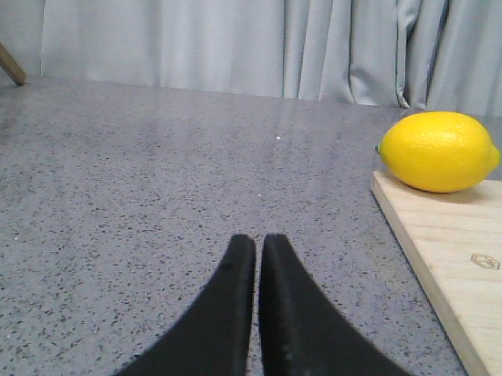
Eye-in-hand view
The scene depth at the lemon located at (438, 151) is 34 cm.
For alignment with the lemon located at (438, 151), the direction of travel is right.
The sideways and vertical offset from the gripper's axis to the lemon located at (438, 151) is 14 cm right and 6 cm down.
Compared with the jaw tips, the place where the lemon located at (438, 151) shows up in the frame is higher.
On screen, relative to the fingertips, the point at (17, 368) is lower.
